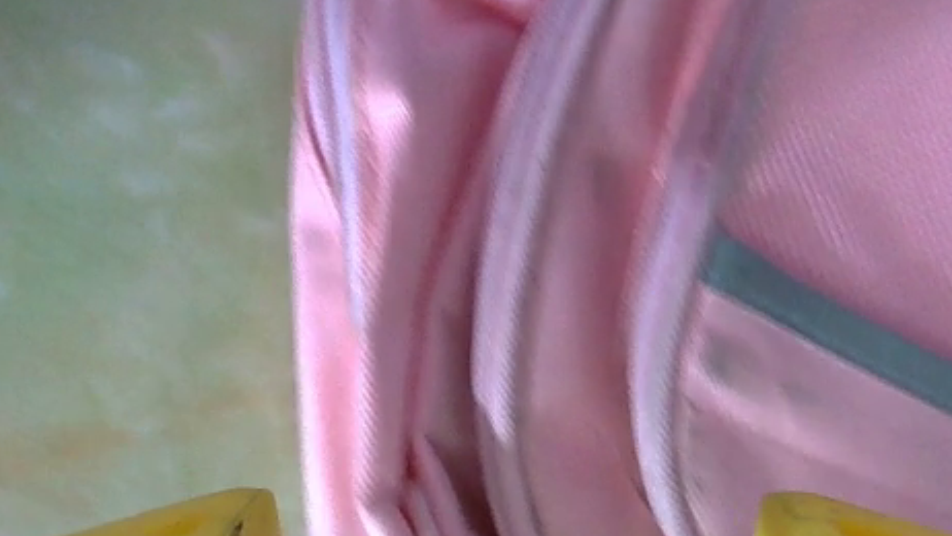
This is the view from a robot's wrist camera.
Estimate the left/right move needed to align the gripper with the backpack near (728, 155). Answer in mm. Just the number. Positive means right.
35

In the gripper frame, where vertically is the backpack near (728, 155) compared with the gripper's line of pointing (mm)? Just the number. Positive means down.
-16

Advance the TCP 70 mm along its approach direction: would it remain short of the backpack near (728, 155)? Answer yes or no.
no

